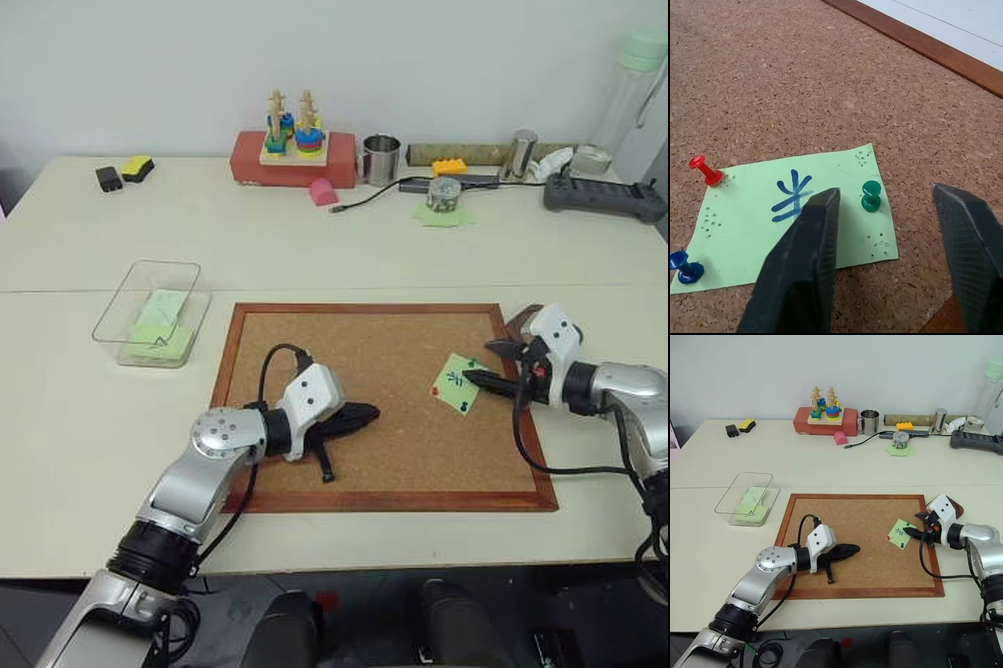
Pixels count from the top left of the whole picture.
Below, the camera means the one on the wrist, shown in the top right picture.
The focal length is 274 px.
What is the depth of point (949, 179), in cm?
11.4
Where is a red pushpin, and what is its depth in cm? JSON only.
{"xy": [706, 170], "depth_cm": 11.2}
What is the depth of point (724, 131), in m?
0.136
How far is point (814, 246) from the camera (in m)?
0.064
